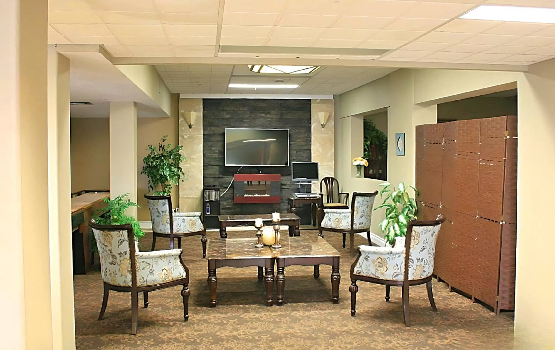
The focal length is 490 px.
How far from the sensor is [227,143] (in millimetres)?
10109

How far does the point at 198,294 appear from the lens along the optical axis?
18.0 feet

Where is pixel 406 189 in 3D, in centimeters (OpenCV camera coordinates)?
(179, 20, 676)

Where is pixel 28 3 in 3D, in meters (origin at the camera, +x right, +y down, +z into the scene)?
(-0.89, -0.61, 1.74)

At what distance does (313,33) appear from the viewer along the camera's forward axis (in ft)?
9.98

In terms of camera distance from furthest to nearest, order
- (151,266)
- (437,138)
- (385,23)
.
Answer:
(437,138), (151,266), (385,23)

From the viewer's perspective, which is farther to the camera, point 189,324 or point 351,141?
point 351,141

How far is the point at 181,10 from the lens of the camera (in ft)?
8.30

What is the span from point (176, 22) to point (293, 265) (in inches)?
139

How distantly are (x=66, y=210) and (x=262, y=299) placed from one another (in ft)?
7.98

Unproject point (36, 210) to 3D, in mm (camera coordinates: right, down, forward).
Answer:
(-904, 131, 1824)

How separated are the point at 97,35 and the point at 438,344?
137 inches

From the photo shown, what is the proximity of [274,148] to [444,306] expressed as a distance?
584 cm

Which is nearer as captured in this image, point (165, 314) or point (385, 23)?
point (385, 23)

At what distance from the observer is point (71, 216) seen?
402 cm

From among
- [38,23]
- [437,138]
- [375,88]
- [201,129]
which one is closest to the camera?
[38,23]

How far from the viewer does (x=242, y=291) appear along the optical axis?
18.4 ft

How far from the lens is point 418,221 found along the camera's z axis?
14.7ft

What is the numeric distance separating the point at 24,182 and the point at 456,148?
4.74m

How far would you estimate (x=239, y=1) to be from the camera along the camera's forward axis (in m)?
2.41

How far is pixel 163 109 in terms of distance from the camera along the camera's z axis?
27.1 feet

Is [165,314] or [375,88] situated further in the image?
[375,88]

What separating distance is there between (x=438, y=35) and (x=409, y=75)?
375 centimetres
